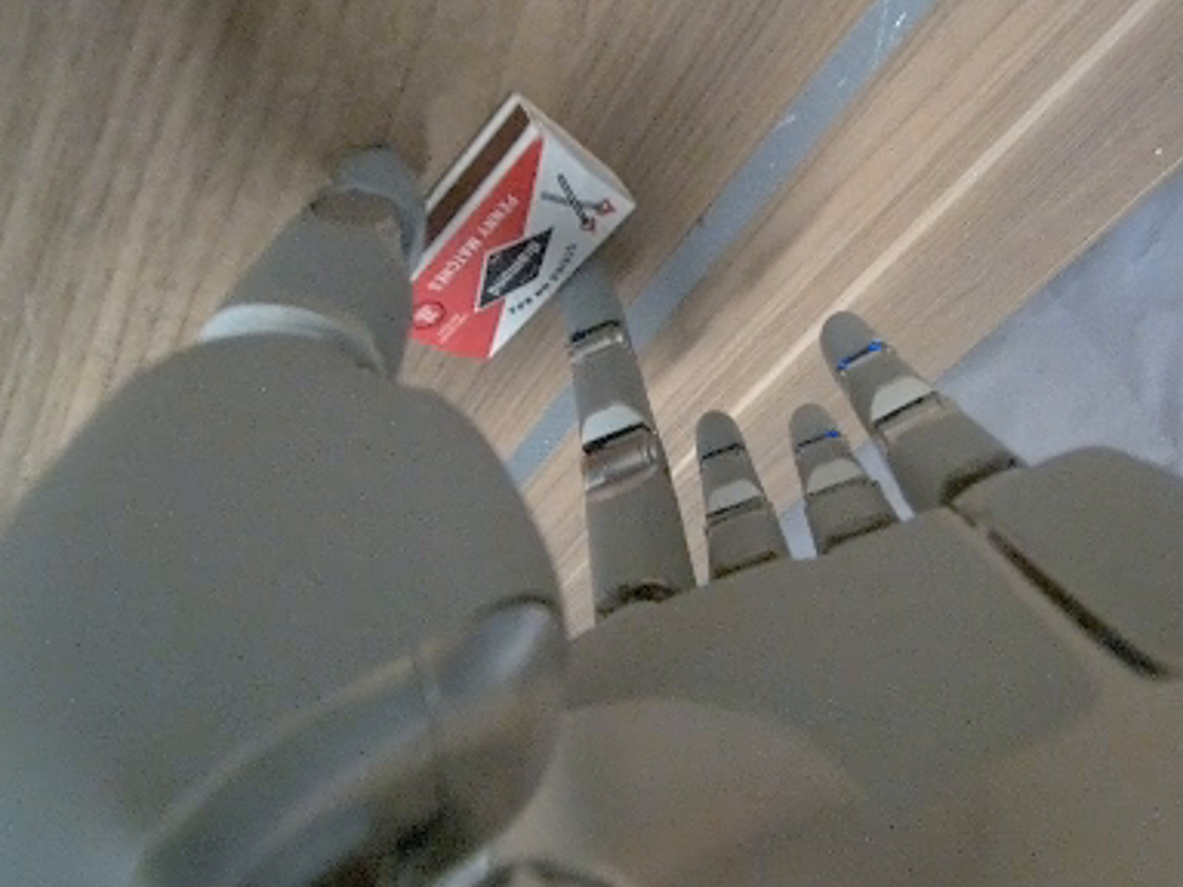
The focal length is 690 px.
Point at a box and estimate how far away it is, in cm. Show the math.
Location: (525, 204)
Edge pixels: (435, 189), (553, 288)
Span in pixels = √((553 - 435)² + (288 - 189)²) = 154 px
Physical span ≈ 3.5 cm
Depth = focal length × physical span / span in pixels = 690 × 3.5 / 154 = 15.7 cm
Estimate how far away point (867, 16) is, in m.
0.168
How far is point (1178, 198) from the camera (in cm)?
35.9
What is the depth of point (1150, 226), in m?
0.366
